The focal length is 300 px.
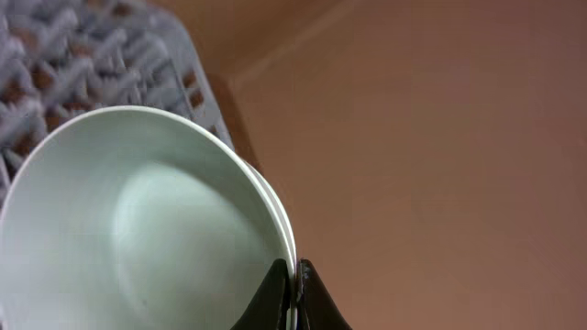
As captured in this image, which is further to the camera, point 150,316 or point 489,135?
point 489,135

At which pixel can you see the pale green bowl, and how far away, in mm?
(138, 230), 145 mm

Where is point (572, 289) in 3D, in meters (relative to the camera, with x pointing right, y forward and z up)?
(0.418, 0.439, -0.186)

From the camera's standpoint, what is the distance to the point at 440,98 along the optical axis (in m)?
0.51

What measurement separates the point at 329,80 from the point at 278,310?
56.9cm

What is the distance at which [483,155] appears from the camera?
1.589 feet

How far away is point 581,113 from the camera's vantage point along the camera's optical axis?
435 mm

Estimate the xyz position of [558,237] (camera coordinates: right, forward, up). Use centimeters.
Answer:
(40.4, 44.6, -11.2)

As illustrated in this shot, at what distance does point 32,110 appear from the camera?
0.28 meters

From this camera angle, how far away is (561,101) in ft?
1.46

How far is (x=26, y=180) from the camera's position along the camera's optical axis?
115mm

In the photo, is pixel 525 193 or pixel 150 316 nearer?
pixel 150 316

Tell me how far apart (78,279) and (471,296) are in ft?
1.83

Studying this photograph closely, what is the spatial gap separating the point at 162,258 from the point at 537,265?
0.55 m

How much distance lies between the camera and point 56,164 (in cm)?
12.0

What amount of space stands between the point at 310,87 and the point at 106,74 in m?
0.36

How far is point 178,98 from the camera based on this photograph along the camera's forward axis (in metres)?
0.43

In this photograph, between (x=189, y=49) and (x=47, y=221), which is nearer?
(x=47, y=221)
